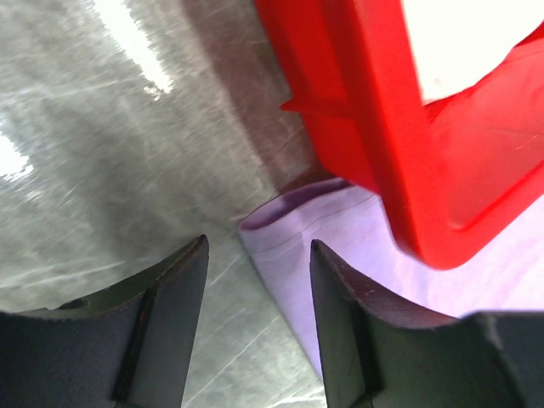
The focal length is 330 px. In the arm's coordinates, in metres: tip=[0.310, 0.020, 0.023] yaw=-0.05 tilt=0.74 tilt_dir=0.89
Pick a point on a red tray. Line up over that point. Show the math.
Red tray: at (454, 165)
Where the gripper would land: (247, 236)
Offset right in the picture ≈ 0.071 m
Offset up in the picture ≈ 0.038 m
Picture right, in the arm's axes = (cos(yaw), sin(yaw)) = (cos(-0.05), sin(-0.05)) = (0.999, -0.050)
Picture up, in the arm's axes = (-sin(yaw), cos(yaw)) = (0.050, 0.999)
Move = offset right × picture right + offset up × picture up = 0.071 × (0.999, -0.050) + 0.038 × (0.050, 0.999) = (0.073, 0.034) m
Target = tip + move = (0.310, 0.020) + (0.073, 0.034) = (0.383, 0.054) m
Distance to move = √(0.073² + 0.034²) = 0.081 m
Already lined up (within 0.02 m)? 0.081 ≥ 0.02, so no
